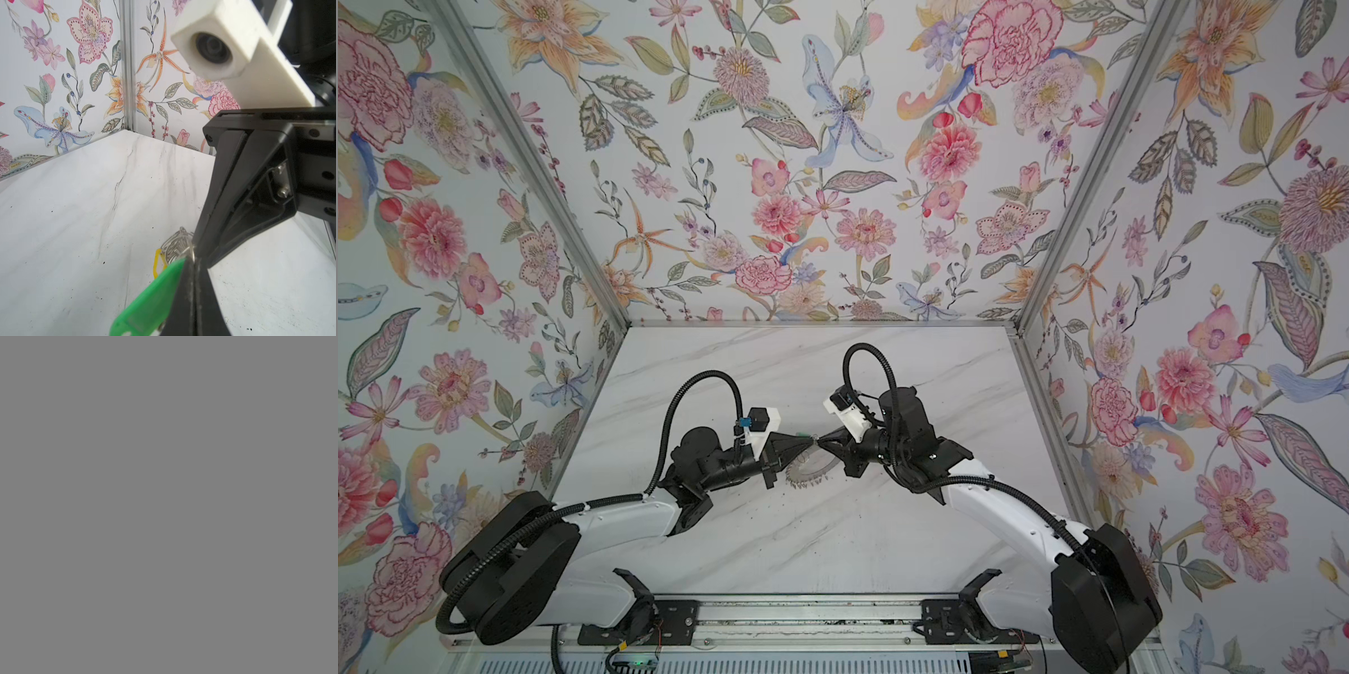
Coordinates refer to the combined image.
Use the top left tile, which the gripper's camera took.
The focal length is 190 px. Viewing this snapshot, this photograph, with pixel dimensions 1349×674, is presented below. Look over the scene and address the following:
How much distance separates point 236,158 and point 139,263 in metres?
0.264

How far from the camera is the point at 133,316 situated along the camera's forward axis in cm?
10.2

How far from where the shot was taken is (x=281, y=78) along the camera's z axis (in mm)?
93

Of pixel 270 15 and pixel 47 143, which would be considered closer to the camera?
pixel 270 15

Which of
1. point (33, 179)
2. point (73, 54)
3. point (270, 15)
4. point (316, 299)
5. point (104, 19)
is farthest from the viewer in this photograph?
point (104, 19)

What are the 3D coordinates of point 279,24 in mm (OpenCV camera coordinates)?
(52, -63, 80)

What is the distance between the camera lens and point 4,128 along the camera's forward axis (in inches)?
19.47

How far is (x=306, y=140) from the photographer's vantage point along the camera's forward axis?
0.342 feet

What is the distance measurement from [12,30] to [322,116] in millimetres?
606

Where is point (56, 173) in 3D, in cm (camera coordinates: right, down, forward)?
(-27.1, 1.1, 51.7)

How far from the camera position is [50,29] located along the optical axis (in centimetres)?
51.1

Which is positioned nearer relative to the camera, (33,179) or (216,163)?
(216,163)

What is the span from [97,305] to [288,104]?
30.9cm

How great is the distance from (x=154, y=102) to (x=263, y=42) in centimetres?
72.5

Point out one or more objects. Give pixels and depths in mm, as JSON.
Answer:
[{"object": "green-tagged key", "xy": [150, 304], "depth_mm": 102}]

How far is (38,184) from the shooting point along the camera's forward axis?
47.4cm

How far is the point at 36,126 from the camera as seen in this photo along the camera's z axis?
553 millimetres

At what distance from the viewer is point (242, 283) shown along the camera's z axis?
286mm
